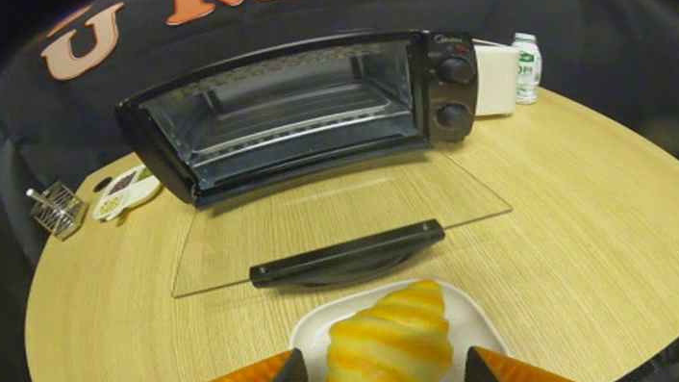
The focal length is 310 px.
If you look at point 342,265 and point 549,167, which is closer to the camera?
point 342,265

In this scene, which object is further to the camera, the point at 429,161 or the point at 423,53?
the point at 429,161

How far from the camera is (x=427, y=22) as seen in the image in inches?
30.03

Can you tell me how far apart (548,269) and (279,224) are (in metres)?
0.275

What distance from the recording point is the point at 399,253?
22.5 cm

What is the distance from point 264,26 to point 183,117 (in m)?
0.528

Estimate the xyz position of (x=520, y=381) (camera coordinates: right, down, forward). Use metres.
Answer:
(0.067, 0.080, 0.082)

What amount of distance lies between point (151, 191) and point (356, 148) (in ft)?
1.107

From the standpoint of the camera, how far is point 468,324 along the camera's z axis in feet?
0.607

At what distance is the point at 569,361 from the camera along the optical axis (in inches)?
5.59

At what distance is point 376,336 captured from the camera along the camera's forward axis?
0.503ft

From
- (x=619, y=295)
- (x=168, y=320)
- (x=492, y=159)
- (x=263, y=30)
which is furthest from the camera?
(x=263, y=30)

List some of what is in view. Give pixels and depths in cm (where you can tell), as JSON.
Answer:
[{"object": "toaster oven", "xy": [301, 114]}, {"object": "croissant", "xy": [384, 356], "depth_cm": 14.3}, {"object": "white plate", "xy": [469, 317], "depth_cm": 18.9}]

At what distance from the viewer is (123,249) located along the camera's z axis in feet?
1.200

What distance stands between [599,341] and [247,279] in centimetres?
31.5

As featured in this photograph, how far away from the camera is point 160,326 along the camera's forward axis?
10.19 inches

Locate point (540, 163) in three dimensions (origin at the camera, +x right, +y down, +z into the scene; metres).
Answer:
(0.259, -0.054, 0.354)

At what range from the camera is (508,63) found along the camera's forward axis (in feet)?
1.281
